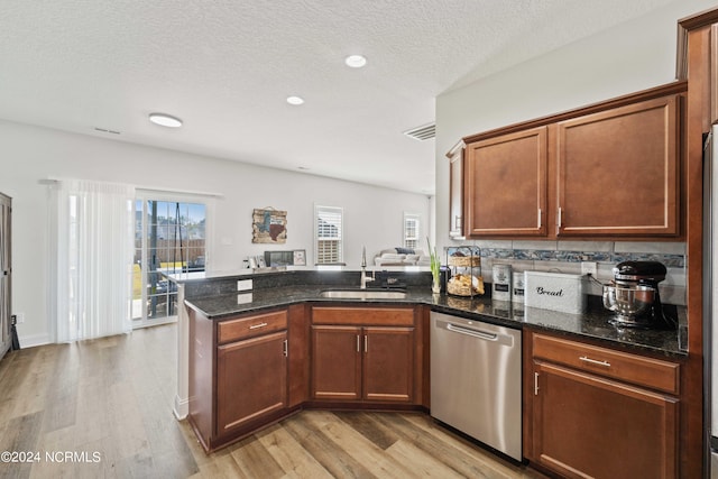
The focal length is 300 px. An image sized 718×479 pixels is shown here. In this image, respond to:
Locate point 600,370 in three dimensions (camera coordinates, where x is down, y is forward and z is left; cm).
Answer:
(64, 148, -118)

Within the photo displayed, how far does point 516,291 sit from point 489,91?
169 cm

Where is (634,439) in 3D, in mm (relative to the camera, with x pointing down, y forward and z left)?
(916, 1396, -1263)

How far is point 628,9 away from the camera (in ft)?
6.04

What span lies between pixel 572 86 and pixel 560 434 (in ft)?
7.35

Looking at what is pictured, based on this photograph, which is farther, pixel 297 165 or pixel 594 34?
pixel 297 165

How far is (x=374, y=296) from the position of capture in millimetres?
2697

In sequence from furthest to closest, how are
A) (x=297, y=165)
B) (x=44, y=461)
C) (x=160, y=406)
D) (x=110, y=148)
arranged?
(x=297, y=165), (x=110, y=148), (x=160, y=406), (x=44, y=461)

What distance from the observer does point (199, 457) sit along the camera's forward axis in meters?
1.88

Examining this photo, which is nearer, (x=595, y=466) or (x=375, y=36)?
(x=595, y=466)

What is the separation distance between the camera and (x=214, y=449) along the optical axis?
192 cm

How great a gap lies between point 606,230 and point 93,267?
5.42m

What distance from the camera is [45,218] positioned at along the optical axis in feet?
12.4

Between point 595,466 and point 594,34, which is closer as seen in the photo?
point 595,466

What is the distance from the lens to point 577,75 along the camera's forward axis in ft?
7.03

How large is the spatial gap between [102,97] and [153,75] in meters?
0.84

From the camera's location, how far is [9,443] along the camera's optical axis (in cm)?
196

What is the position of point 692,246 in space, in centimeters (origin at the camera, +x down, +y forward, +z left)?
(3, 122, -134)

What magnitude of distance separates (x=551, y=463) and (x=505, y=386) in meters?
0.42

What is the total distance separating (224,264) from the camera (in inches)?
211

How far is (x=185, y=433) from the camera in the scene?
6.90ft

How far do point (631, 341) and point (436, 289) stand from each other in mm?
1320

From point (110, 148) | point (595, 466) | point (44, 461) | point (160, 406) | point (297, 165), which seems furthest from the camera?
point (297, 165)
